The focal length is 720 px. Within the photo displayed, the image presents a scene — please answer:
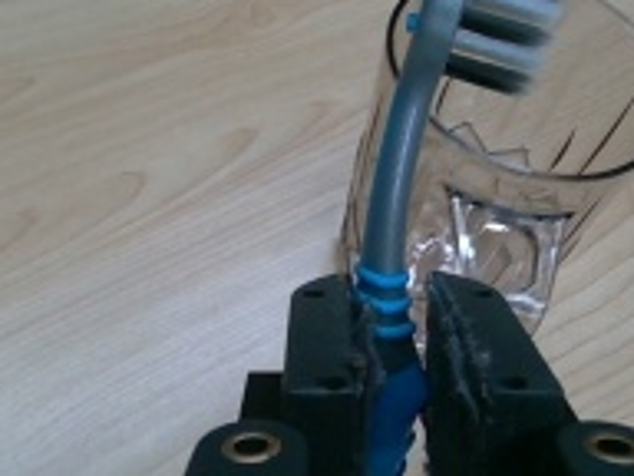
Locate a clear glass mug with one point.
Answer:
[513,130]

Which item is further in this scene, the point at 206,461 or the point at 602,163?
the point at 602,163

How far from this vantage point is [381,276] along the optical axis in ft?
0.350

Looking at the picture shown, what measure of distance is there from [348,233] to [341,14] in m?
0.132

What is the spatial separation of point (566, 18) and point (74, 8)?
209mm

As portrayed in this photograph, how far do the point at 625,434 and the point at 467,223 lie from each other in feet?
0.361

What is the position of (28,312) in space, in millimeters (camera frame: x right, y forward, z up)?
(-96, 238, -25)

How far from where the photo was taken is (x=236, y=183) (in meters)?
0.280

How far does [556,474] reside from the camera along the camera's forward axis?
7.1 centimetres

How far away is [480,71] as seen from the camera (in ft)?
0.355

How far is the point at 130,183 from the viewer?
273 mm

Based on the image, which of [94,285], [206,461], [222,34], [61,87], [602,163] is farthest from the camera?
[222,34]

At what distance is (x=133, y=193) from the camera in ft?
0.887

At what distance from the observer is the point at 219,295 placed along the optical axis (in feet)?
0.826

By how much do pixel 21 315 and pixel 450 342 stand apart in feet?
0.605

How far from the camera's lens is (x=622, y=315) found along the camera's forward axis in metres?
0.272

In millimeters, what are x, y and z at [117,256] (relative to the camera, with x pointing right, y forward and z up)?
(-71, 255, -7)

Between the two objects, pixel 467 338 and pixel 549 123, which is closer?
pixel 467 338
